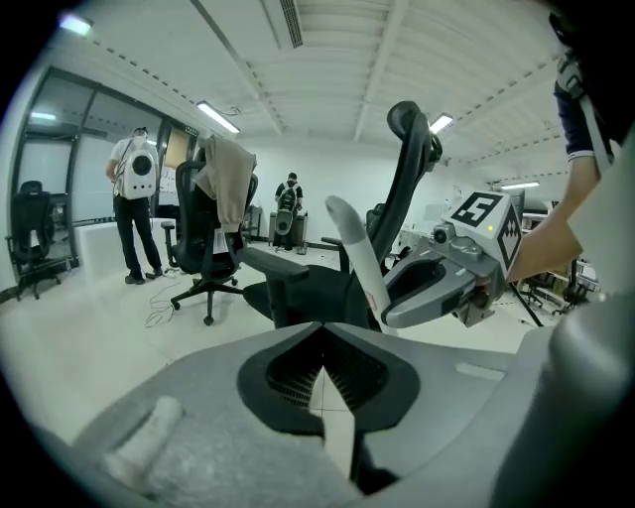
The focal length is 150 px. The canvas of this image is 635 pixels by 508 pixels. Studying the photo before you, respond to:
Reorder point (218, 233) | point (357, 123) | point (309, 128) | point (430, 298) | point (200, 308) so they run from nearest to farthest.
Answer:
point (430, 298) → point (218, 233) → point (200, 308) → point (357, 123) → point (309, 128)

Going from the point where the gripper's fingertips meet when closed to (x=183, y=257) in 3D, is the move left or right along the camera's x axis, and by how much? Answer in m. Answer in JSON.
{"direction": "left", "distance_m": 0.802}

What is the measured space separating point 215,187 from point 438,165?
15.056 ft

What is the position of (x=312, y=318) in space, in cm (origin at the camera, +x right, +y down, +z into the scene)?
(-2.1, 20.2, 42.3)

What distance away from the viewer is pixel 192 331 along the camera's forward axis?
717 mm

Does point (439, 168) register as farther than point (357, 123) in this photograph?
Yes

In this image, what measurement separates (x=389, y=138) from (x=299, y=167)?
2.189 meters

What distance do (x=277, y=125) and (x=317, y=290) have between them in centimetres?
363.3

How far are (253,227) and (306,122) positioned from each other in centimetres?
269.1

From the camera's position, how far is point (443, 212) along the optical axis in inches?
103.87

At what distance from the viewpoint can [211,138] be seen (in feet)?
1.863

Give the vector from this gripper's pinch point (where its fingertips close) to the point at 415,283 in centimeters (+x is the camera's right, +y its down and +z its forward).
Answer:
(11.9, -1.1, 6.6)

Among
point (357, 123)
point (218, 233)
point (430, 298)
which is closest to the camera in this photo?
point (430, 298)

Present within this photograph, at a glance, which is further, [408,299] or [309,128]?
[309,128]

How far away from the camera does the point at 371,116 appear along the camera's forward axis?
84.84 inches

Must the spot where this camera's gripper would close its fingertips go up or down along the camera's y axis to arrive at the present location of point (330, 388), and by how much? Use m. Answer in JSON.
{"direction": "down", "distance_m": 0.606}

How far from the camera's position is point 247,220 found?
314.8 cm

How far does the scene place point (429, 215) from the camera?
120.20 inches

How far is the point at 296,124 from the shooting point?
107.74 inches

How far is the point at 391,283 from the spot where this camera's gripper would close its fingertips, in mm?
108

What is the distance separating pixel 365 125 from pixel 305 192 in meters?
1.966

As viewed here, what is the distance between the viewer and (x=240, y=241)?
39.96 inches

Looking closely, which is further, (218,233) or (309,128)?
(309,128)

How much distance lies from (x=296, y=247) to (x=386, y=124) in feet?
10.366

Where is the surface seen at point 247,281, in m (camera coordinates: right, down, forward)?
(-0.783, 0.326, 1.526)

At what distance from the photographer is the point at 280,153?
3.068 metres

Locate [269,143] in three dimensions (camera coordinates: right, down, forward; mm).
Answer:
(-1192, -2600, 3026)
